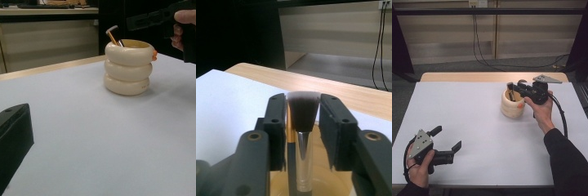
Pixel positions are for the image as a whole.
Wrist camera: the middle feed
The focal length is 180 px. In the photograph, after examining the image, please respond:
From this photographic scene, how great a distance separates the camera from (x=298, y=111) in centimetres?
9.2

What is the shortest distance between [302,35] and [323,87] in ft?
4.288

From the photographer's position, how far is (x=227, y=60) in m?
1.366

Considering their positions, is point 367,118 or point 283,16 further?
point 283,16

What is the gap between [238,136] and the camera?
0.940 ft

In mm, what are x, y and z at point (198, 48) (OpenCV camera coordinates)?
(-644, -332, 1159)

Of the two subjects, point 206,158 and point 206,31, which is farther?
point 206,31

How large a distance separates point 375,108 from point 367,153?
0.284 meters

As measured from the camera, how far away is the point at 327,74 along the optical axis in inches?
68.36

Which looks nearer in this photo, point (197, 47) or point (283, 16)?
point (197, 47)

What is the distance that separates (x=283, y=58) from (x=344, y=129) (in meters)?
1.315

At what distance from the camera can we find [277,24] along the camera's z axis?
1.193 meters

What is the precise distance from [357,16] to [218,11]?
97.7 centimetres

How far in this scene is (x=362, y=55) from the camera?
1.386 m

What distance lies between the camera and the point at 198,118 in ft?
1.134

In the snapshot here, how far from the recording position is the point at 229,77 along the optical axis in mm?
475

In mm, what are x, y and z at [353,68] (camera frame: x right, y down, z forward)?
(575, -291, 1745)
